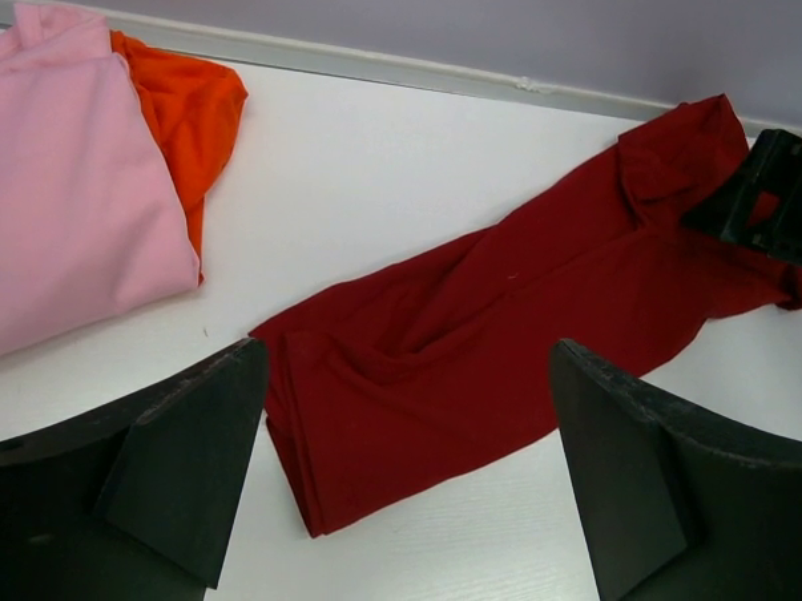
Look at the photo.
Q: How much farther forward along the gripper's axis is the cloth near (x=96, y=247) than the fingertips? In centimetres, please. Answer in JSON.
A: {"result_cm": 14.3}
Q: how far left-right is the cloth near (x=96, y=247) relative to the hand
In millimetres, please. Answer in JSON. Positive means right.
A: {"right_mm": -202}
